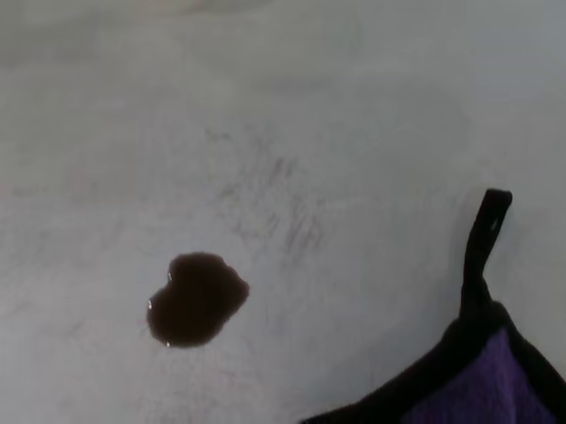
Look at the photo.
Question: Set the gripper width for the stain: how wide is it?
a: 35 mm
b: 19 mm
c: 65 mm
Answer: a: 35 mm

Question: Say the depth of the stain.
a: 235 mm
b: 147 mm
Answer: a: 235 mm

